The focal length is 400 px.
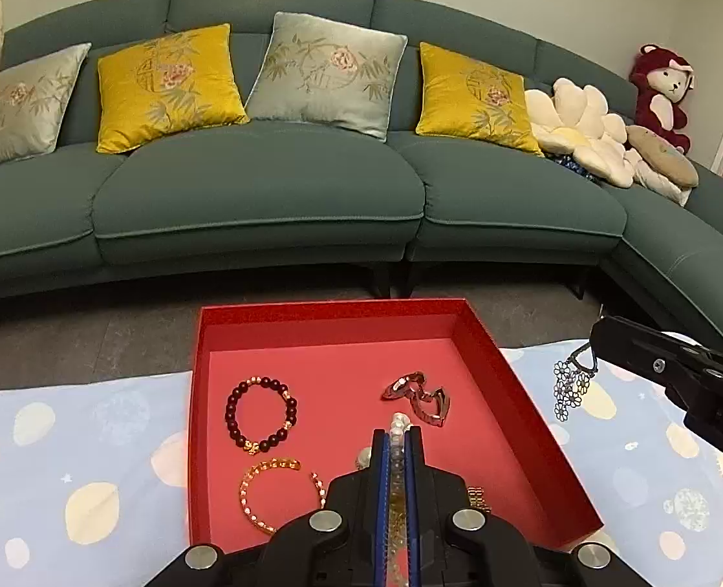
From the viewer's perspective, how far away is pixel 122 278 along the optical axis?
2.527 feet

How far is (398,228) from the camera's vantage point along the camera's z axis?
2.833 feet

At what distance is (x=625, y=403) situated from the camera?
344 millimetres

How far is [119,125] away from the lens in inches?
33.50

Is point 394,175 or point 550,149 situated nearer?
point 394,175

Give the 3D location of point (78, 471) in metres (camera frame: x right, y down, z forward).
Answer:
(-0.214, 0.121, 0.220)

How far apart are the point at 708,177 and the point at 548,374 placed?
181.0 centimetres

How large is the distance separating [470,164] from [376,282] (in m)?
0.397

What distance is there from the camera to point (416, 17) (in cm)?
119.4

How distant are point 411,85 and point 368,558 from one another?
134.9 centimetres

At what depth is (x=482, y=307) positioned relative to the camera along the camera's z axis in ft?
3.741

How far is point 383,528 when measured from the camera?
0.242 ft

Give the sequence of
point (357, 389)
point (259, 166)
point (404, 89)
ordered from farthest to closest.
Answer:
point (404, 89), point (259, 166), point (357, 389)

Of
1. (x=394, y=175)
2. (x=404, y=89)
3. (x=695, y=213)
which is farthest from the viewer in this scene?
(x=695, y=213)

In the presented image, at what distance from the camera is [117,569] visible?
17.1cm

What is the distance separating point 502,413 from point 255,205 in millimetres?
607

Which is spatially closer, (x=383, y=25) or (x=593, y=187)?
(x=593, y=187)

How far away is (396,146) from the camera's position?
104.5 centimetres

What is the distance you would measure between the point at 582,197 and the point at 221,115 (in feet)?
3.343

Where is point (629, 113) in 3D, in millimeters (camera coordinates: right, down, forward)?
(1293, -960, 1536)

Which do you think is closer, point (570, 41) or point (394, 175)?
point (394, 175)

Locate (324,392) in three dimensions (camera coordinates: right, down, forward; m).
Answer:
(-0.031, 0.080, 0.320)

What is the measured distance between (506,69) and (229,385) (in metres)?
1.566
